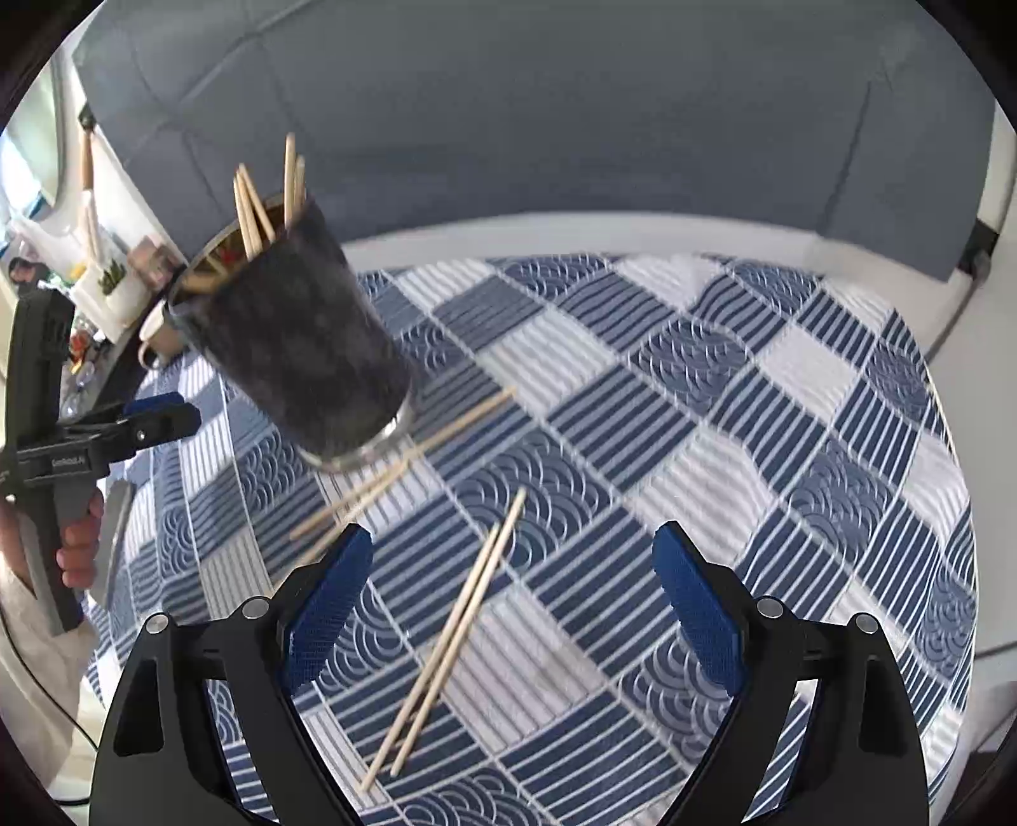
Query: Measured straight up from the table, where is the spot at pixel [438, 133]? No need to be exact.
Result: 0.12 meters
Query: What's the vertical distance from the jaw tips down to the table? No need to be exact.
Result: 0.09 meters
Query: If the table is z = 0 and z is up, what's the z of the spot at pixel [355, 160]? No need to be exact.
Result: 0.11 meters
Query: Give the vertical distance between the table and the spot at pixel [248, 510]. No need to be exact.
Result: 0.00 meters
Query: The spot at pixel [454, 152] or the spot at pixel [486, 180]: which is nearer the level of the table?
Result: the spot at pixel [486, 180]
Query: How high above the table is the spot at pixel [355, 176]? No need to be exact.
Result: 0.09 meters
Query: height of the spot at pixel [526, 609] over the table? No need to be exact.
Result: 0.00 meters
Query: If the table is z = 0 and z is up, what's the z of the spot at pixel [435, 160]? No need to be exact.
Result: 0.09 meters
